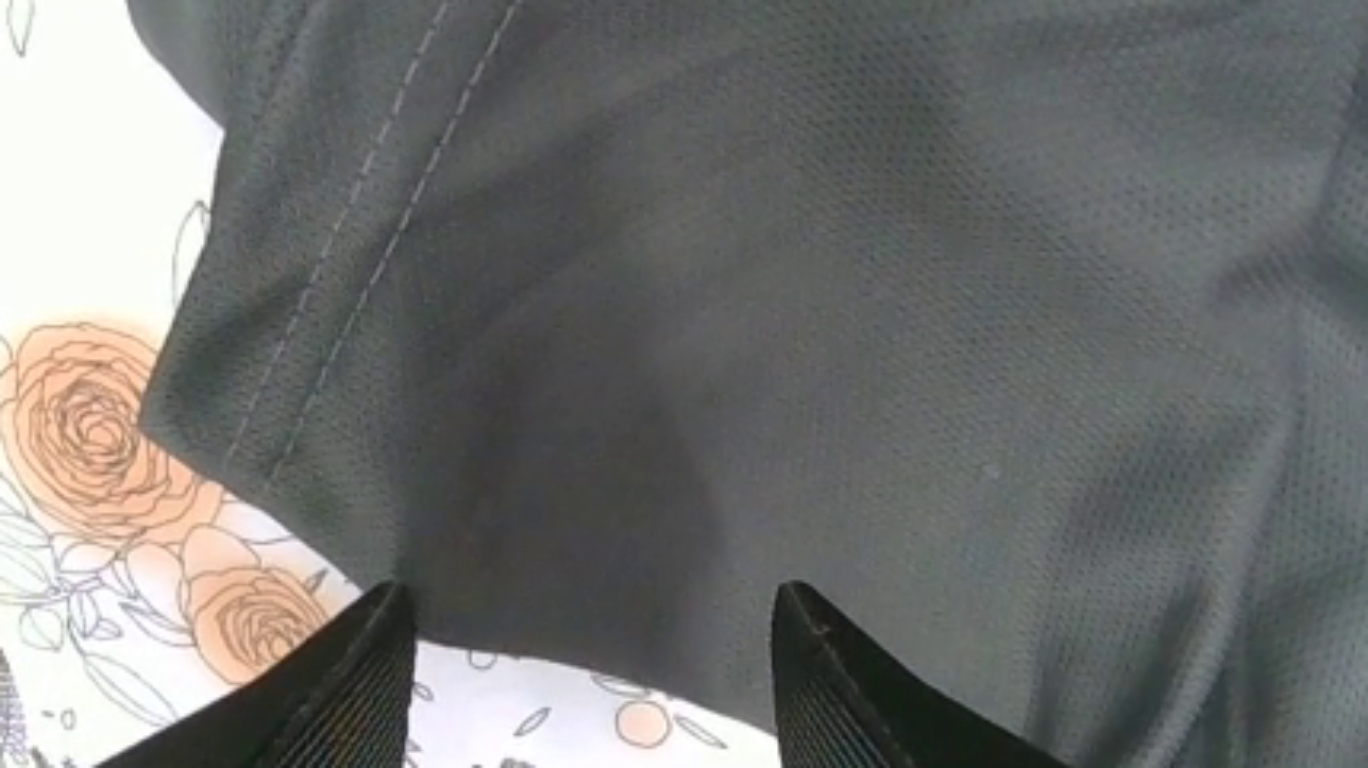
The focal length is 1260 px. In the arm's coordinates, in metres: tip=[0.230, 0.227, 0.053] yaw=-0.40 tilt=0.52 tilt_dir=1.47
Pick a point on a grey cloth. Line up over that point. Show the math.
Grey cloth: pixel (970, 148)
Where the gripper would land: (624, 512)
Offset right in the image ≈ 0.039 m
Offset up in the image ≈ 0.054 m
Image right, in the arm's axes = (cos(yaw), sin(yaw)) = (cos(-0.40), sin(-0.40)) = (0.921, -0.389)
Image up, in the arm's axes = (-sin(yaw), cos(yaw)) = (0.389, 0.921)
Move = offset right × image right + offset up × image up = 0.039 × (0.921, -0.389) + 0.054 × (0.389, 0.921) = (0.057, 0.035) m
New position = tip + move = (0.230, 0.227) + (0.057, 0.035) = (0.287, 0.262) m
Length of the move = √(0.057² + 0.035²) = 0.067 m
Lined up already (within 0.02 m)? 0.067 ≥ 0.02, so no
